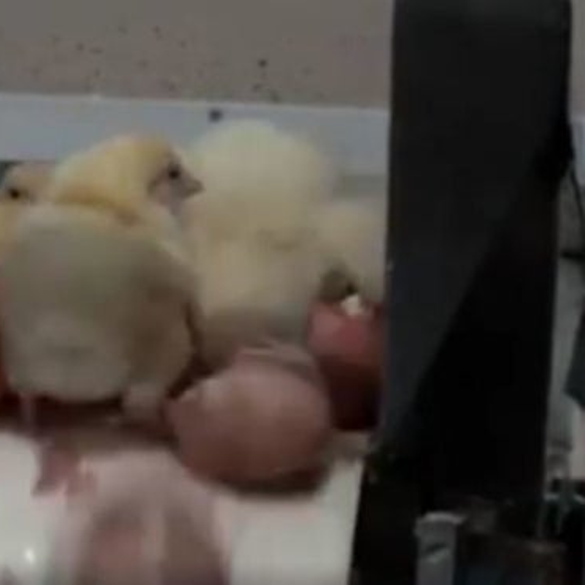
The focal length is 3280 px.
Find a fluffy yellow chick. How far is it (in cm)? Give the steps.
Pixel: (98, 281)
Opposite edges: (76, 401), (126, 136)
Span in pixels = sqrt((126 - 76)^2 + (401 - 136)^2) = 270 px
Real span ≈ 8.1 cm
Depth = focal length * real span / span in pixels = 3280 * 8.1 / 270 = 98.4 cm
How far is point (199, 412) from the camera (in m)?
0.970
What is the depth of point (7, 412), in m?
1.019
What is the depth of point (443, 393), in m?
0.894
